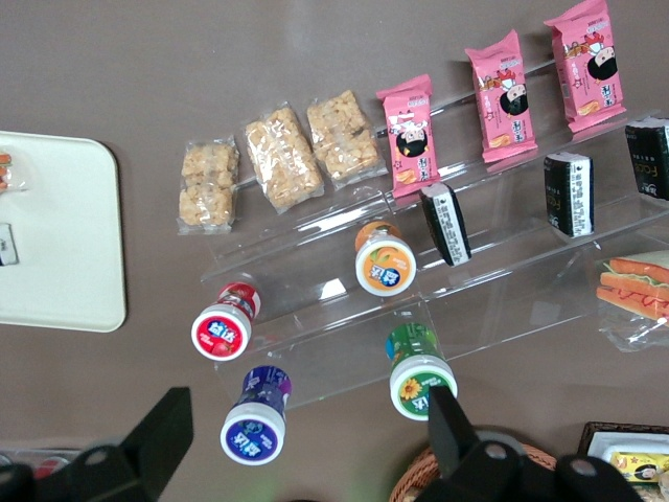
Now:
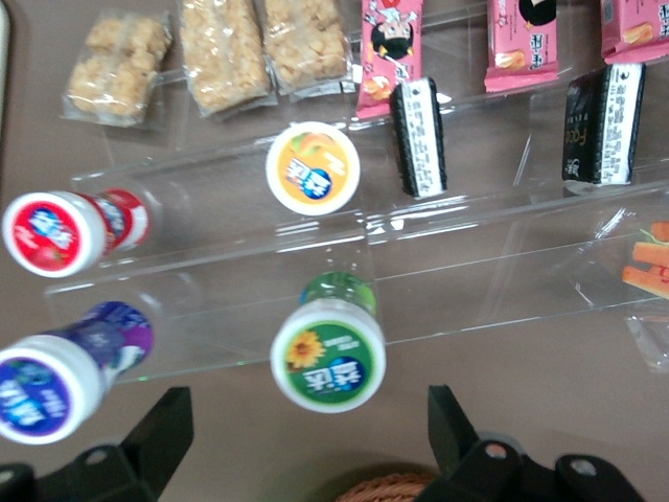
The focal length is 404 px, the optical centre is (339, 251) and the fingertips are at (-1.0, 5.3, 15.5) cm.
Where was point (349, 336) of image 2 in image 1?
[434, 377]
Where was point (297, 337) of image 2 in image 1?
[405, 383]
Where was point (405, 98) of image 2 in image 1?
[436, 206]
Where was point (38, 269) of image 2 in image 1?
[215, 356]
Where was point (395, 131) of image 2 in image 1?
[431, 224]
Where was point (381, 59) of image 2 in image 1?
[405, 157]
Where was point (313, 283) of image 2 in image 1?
[394, 334]
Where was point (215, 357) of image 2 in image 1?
[333, 388]
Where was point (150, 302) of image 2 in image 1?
[284, 361]
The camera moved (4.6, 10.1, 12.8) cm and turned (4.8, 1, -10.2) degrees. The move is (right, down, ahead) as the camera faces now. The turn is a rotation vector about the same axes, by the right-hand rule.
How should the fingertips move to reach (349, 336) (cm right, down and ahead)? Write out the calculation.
Same point in image 1: (434, 377)
Lens distortion: small
With the camera's turn undone = (434, 377) rotated by (-4.8, -1, 10.2) degrees = (402, 429)
Shift in y = 429 - 336 = 93 px
Pixels from centre = 429 - 251 = 178 px
Depth = (focal length × move down - pixels from centre × move ahead) / shift = (404 × 10.1 - 178 × 12.8) / 93 = (4080.4 - 2278.4) / 93 = 1802 / 93 = 19.4 cm
Right of the camera = (x - centre x) × depth / focal length = (349 - 339) × 19.4 / 404 = 0.5 cm
Down from the camera = (y - centre y) × depth / focal length = (336 - 251) × 19.4 / 404 = 4.1 cm
Offset = (right, down, depth) - fingertips = (0.5, 4.1, 19.4) - (-1.0, 5.3, 15.5) = (1.5, -1.2, 3.9) cm
Between the fingers? no
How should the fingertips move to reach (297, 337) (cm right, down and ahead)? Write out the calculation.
Same point in image 1: (405, 383)
Lens distortion: small
With the camera's turn undone = (405, 383) rotated by (-4.8, -1, 10.2) degrees = (372, 431)
Shift in y = 431 - 337 = 94 px
Pixels from centre = 431 - 251 = 180 px
Depth = (focal length × move down - pixels from centre × move ahead) / shift = (404 × 10.1 - 180 × 12.8) / 94 = (4080.4 - 2304) / 94 = 1776.4 / 94 = 18.9 cm
Right of the camera = (x - centre x) × depth / focal length = (297 - 339) × 18.9 / 404 = -2.0 cm
Down from the camera = (y - centre y) × depth / focal length = (337 - 251) × 18.9 / 404 = 4.0 cm
Offset = (right, down, depth) - fingertips = (-2.0, 4.0, 18.9) - (-1.0, 5.3, 15.5) = (-1.0, -1.3, 3.4) cm
Between the fingers? no
